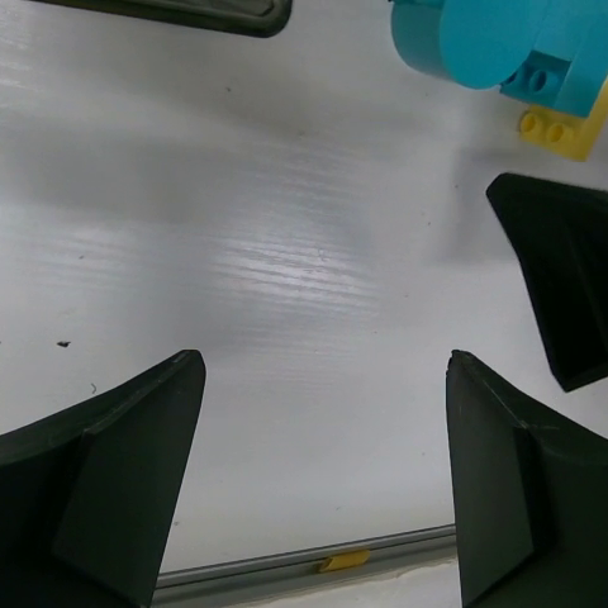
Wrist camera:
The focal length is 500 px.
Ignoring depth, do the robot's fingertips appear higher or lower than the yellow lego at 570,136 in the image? Lower.
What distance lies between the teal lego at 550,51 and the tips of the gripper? 13.3 cm.
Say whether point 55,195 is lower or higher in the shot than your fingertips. Higher.
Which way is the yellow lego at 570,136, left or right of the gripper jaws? Right.
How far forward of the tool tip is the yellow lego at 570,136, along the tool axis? 9.5 cm.
